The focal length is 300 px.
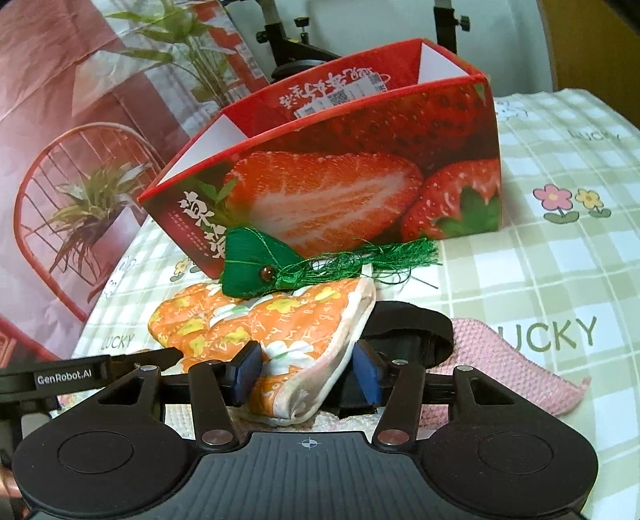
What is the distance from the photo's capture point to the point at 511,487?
0.035m

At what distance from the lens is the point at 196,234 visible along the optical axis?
276 mm

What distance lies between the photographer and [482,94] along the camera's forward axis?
0.128 metres

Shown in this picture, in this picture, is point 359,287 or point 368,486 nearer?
point 368,486

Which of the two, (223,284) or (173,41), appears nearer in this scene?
(223,284)

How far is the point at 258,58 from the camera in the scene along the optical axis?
0.949m

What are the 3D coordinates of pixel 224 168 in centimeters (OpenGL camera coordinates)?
(-6.2, 8.4, -20.9)

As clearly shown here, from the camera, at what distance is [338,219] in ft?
0.758

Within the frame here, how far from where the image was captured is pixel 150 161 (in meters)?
0.634

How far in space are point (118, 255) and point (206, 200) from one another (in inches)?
20.17

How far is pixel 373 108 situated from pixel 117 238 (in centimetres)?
65.6

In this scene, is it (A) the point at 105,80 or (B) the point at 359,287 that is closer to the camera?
(B) the point at 359,287

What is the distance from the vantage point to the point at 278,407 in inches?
4.66

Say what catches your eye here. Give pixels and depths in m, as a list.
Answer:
- black strap [412, 320]: 0.146 m
- pink knitted cloth [512, 360]: 0.122 m
- box [360, 188]: 0.204 m
- sachet [256, 264]: 0.229 m

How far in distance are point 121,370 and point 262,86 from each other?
101.2 centimetres

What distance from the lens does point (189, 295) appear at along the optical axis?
0.794 feet

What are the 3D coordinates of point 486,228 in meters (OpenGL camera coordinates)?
(0.145, 0.041, -0.208)

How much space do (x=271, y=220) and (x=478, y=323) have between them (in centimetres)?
17.6
